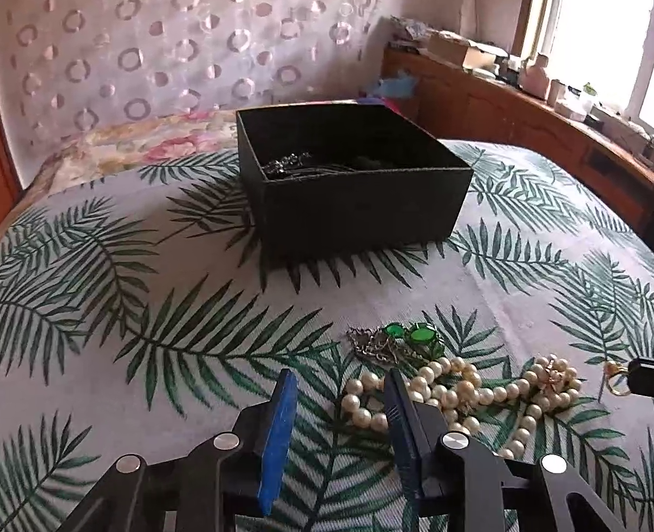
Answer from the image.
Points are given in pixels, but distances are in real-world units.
The direct distance between point (135, 112) and point (381, 242) works out to 6.7 ft.
Looking at point (195, 101) and point (420, 287), what sits nearer the lens is point (420, 287).
Point (217, 162) has a depth from the camera of 0.9 ft.
Measured point to point, point (453, 111) and point (173, 52) are 5.2 ft apart.
By my estimate, point (453, 111) is 5.1 ft from the camera.
Going straight from point (420, 287) to point (217, 162) covers 0.7 ft.
From the camera, point (173, 52) is more distant than point (381, 242) by 4.1 ft.
